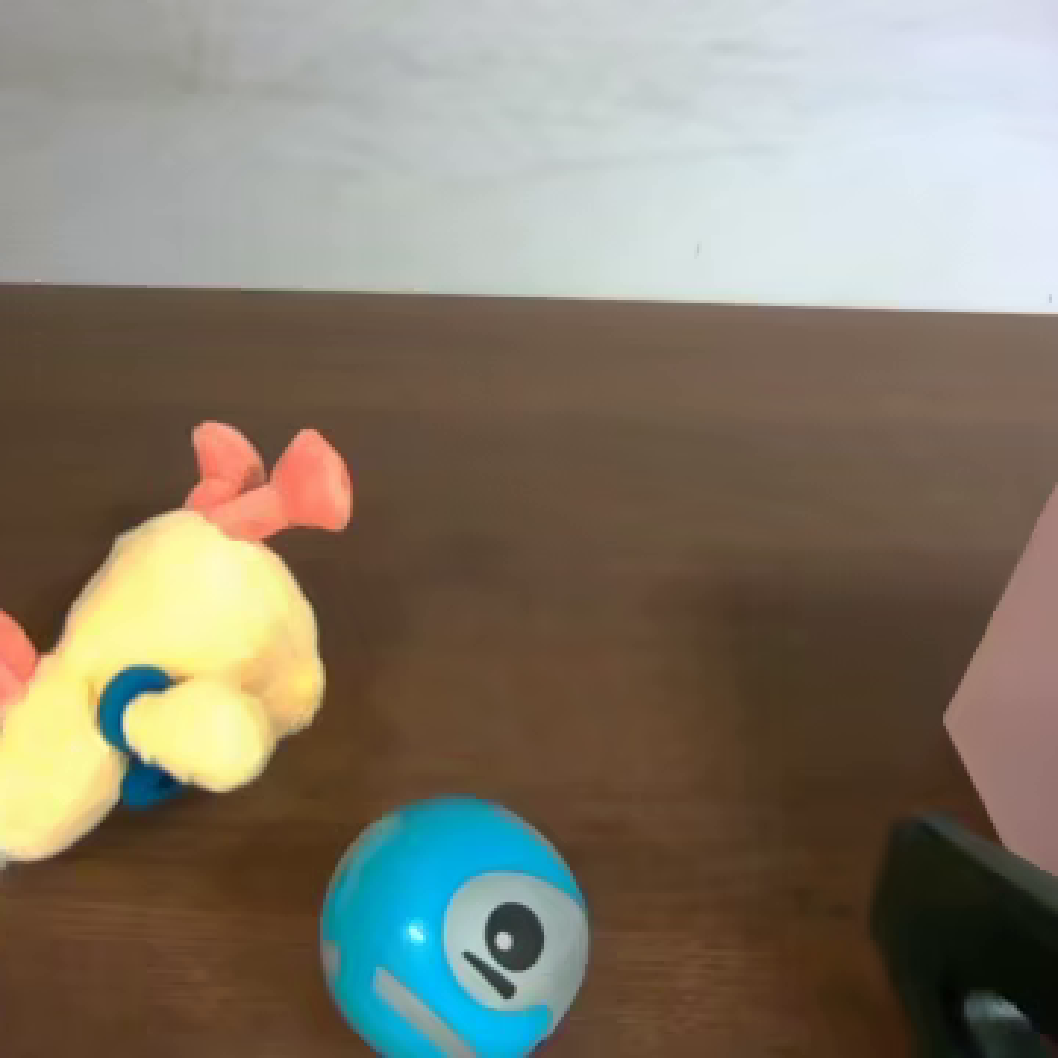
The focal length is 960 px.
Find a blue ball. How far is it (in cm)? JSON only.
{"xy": [451, 936], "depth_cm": 18.7}
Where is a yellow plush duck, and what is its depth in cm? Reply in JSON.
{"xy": [177, 680], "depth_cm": 26.0}
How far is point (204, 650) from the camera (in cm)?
26.3
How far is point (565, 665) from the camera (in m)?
0.329
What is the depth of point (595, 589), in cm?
36.5
